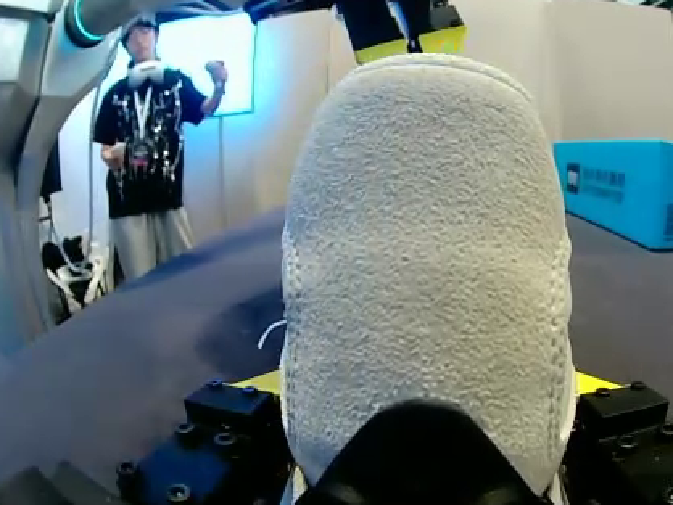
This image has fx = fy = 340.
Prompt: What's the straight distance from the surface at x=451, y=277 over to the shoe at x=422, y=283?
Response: 0.6 cm

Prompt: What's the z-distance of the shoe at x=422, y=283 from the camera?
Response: 6.3 cm

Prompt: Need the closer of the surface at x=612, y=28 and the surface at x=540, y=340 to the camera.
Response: the surface at x=540, y=340

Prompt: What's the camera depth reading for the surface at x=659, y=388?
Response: 10.0 cm

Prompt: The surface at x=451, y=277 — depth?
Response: 6.2 cm

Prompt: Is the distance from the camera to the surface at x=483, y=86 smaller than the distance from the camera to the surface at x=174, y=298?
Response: yes

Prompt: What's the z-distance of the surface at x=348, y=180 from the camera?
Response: 7.1 cm

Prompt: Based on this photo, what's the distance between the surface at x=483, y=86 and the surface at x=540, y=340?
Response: 5.8 cm

